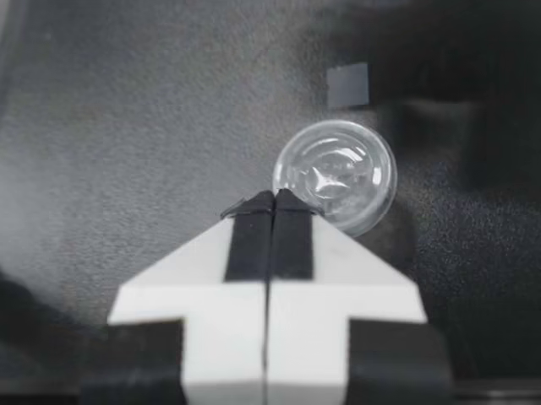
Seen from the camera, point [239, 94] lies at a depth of 25.9 centimeters.
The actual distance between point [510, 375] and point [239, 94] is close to 16.7 centimeters.
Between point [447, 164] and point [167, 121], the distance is 13.6 centimeters.
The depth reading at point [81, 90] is 29.6 centimeters.
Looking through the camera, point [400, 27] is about 24.2 centimeters away.
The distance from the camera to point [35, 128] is 29.7 centimeters.
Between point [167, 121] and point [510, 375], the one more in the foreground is point [510, 375].
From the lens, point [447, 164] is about 21.7 centimeters away.
